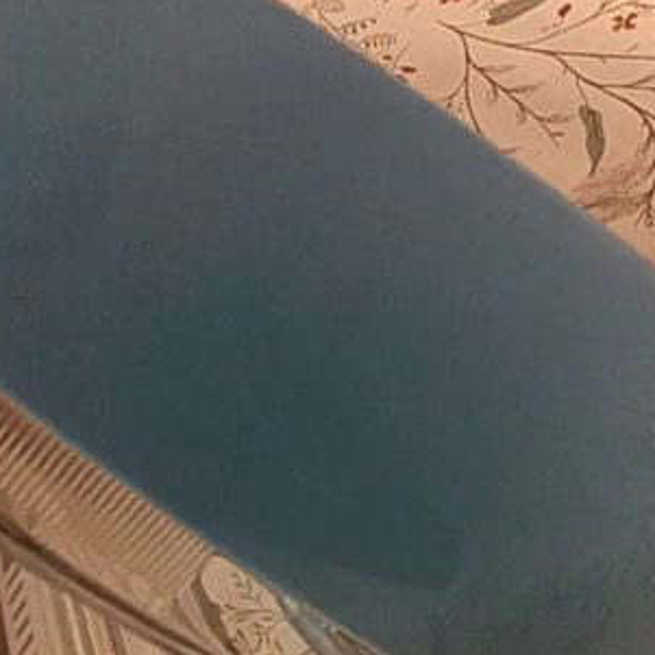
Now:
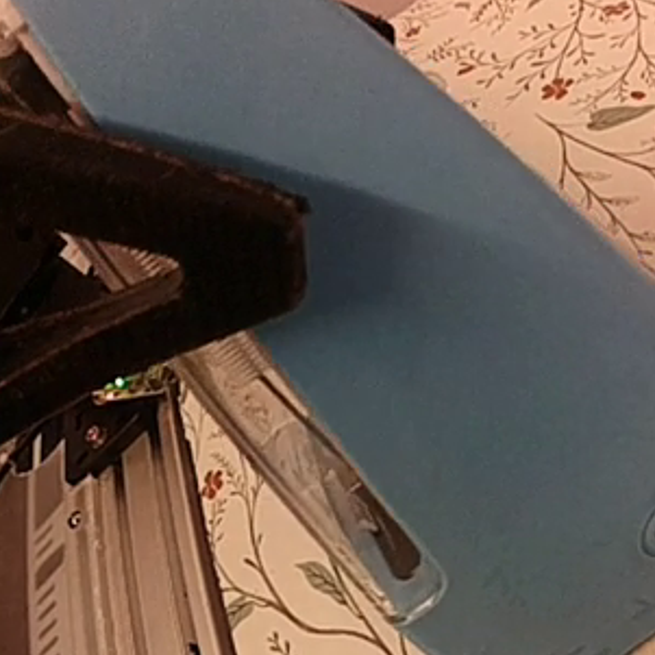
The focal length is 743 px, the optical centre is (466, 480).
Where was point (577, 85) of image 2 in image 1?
out of view
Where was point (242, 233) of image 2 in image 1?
moved
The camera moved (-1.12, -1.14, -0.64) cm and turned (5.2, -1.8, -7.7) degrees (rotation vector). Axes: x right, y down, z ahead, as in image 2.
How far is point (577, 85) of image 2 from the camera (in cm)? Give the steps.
Same point in image 1: out of view, so can't triangulate
Depth: about 32.7 cm
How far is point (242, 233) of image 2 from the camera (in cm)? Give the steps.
Same point in image 1: it moved, so can't triangulate
Depth: about 8.2 cm
